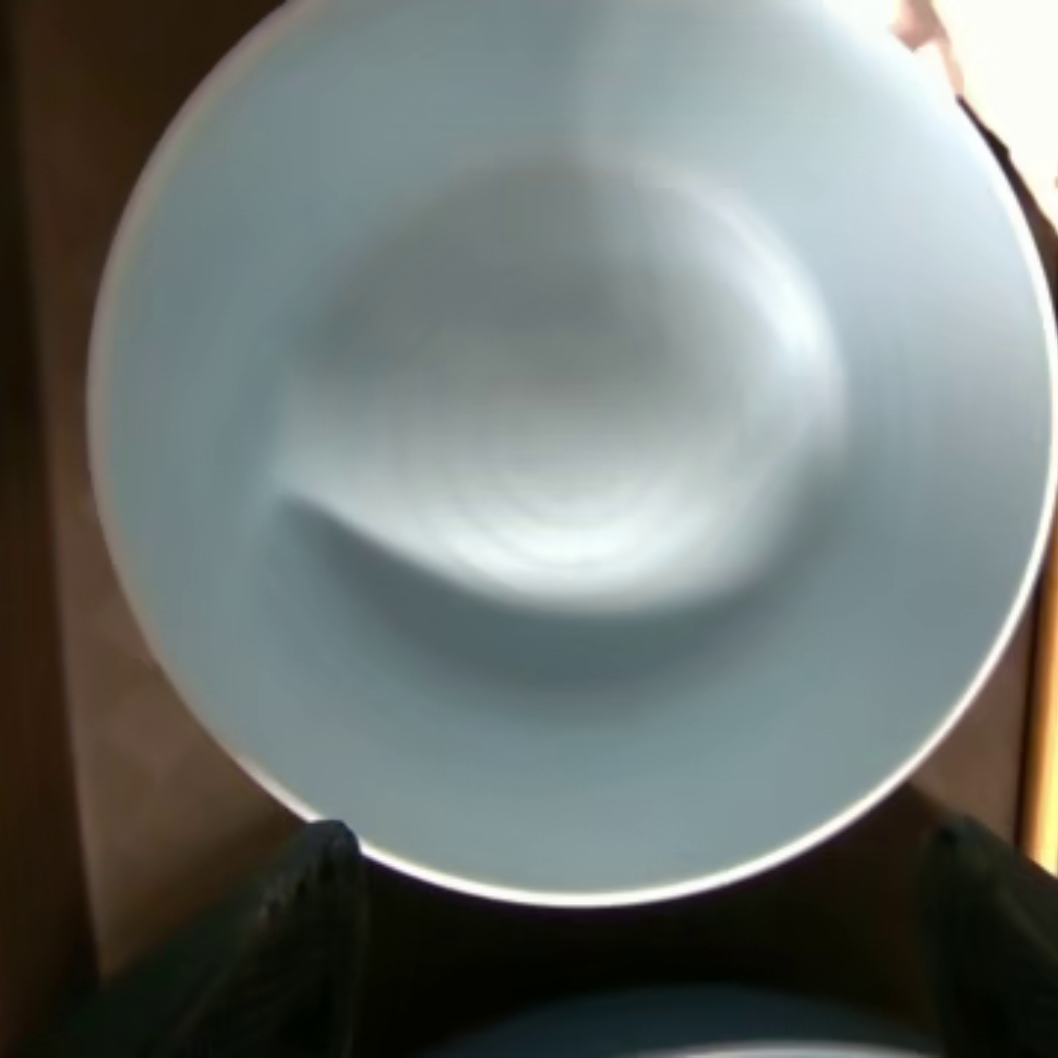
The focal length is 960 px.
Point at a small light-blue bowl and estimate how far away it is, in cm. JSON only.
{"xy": [580, 357], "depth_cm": 16.2}
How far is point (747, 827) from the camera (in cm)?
13.0
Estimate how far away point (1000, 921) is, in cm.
7.4
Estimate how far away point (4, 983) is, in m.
0.153
